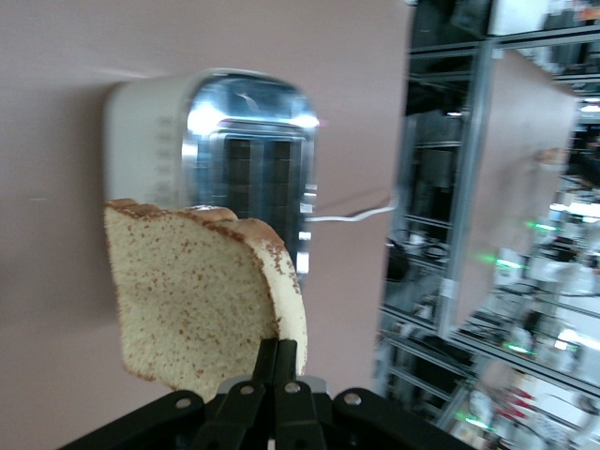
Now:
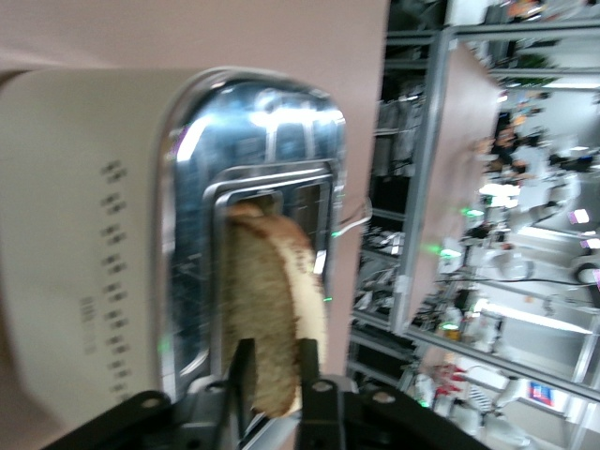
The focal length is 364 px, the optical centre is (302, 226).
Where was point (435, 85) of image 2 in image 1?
[478, 94]
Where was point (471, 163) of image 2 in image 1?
[536, 174]
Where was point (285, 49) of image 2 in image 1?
[307, 63]
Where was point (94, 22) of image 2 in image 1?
[169, 52]
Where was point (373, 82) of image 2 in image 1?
[398, 89]
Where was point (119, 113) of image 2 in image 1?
[170, 93]
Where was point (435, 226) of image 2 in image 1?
[488, 234]
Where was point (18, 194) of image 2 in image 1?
[122, 145]
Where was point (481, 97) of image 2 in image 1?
[546, 105]
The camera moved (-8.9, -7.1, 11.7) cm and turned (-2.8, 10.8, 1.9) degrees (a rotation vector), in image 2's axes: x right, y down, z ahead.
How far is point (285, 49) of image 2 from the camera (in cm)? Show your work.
In image 1: (307, 63)
Lens distortion: small
With the camera's turn undone = (307, 63) rotated by (2.8, -10.8, -1.9) degrees = (231, 39)
Shift in x = 231 - 285 = -54 px
Pixels from centre = 231 - 302 = -71 px
Depth = (focal length * move right - pixels from centre * move ahead) / shift = (364 * (-8.9) - (-71) * 11.7) / (-54) = (-3239.6 - (-830.7)) / (-54) = -2408.9 / (-54) = 44.6 cm
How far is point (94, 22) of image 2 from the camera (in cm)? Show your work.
In image 1: (169, 52)
Lens distortion: small
With the camera's turn undone = (169, 52) rotated by (2.8, -10.8, -1.9) degrees = (72, 17)
Shift in x = 72 - 94 = -22 px
Pixels from centre = 72 - 302 = -230 px
Depth = (focal length * move right - pixels from centre * move ahead) / shift = (364 * (-8.9) - (-230) * 11.7) / (-22) = (-3239.6 - (-2691)) / (-22) = -548.6 / (-22) = 24.9 cm
